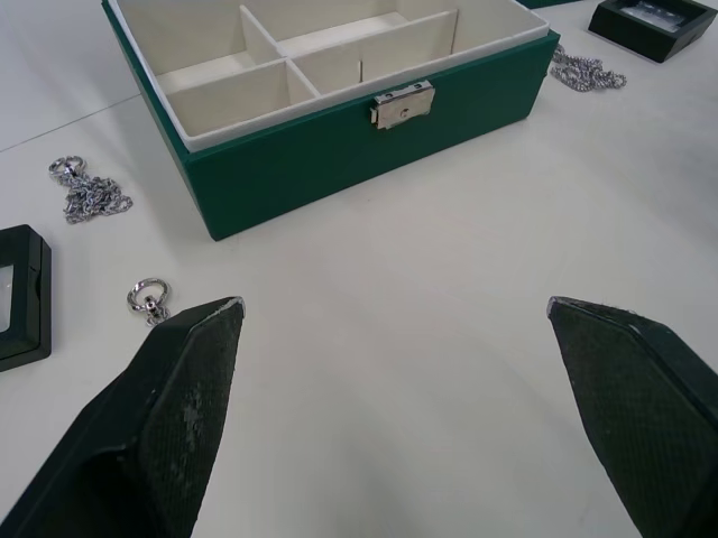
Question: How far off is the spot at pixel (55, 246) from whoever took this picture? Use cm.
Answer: 23.7 centimeters

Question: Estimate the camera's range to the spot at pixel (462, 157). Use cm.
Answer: 28.2 centimeters

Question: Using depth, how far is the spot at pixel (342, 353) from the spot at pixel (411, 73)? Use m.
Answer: 0.150 meters

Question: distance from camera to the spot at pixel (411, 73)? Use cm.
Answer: 23.3 centimeters

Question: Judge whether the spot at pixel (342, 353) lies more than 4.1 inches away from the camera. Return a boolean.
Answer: true

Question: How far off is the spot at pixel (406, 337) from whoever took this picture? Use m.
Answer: 0.211 meters

